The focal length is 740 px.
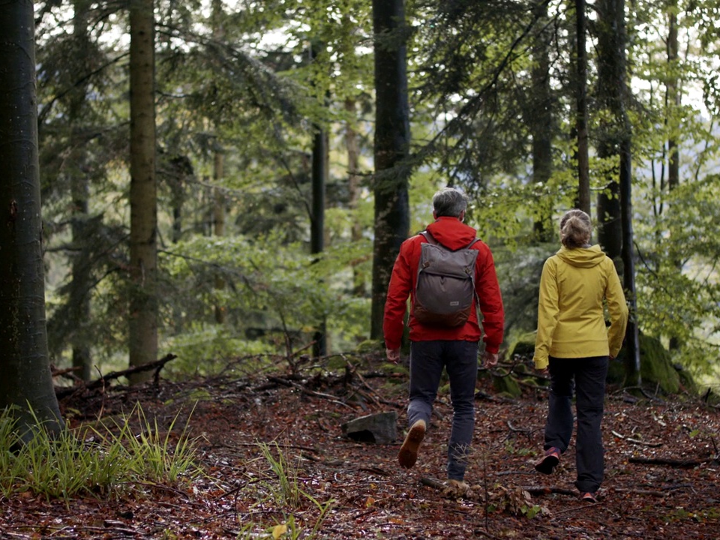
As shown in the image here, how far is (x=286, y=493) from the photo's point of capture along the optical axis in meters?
4.40

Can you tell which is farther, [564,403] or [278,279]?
[278,279]

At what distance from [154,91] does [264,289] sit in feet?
11.6

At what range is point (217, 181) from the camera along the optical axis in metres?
18.9

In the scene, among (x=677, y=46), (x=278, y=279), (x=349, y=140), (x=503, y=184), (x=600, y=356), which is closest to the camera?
(x=600, y=356)

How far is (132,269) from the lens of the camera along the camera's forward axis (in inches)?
408

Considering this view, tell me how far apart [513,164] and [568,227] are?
447 centimetres

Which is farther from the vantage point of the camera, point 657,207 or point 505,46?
point 657,207

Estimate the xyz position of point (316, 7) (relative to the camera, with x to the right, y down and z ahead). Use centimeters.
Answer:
(-76, -461, 1296)

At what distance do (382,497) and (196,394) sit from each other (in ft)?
10.8

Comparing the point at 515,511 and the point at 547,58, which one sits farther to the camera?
the point at 547,58

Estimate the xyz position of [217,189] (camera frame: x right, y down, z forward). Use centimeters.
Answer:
(-270, -153, 1399)

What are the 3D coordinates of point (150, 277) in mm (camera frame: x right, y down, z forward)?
(-2915, 109, 10316)

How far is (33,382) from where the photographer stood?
16.9ft

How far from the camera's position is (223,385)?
810 cm

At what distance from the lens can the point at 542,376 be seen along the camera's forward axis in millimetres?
8773

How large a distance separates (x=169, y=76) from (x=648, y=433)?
347 inches

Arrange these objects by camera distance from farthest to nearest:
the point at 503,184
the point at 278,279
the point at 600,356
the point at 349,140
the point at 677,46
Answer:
1. the point at 349,140
2. the point at 677,46
3. the point at 278,279
4. the point at 503,184
5. the point at 600,356

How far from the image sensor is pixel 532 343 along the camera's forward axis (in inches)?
378

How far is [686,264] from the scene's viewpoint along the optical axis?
17963 millimetres

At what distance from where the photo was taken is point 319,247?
1774 cm

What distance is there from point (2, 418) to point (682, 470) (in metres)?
5.08

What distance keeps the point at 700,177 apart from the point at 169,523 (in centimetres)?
2025
